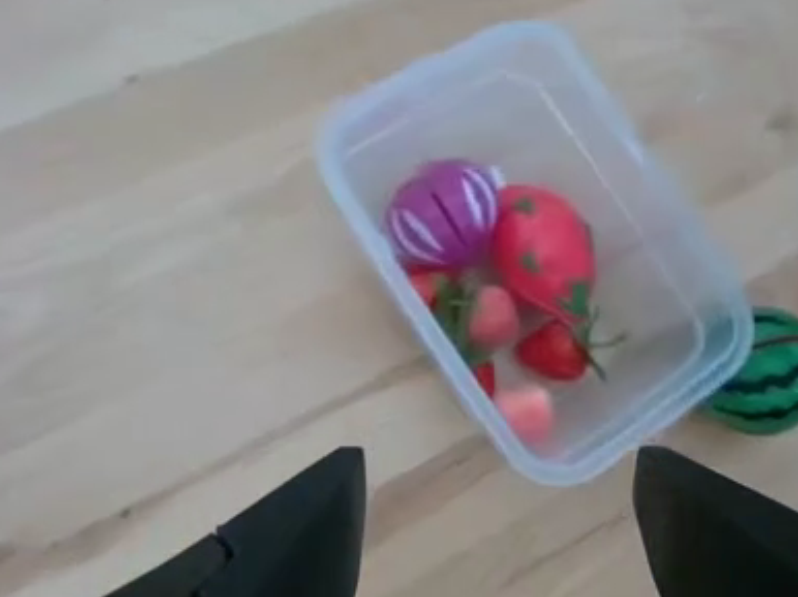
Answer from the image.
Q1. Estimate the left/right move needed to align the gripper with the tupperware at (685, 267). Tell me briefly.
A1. For the tupperware at (685, 267): 9.2 cm right.

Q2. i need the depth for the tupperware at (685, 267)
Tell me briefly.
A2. Depth: 28.6 cm.

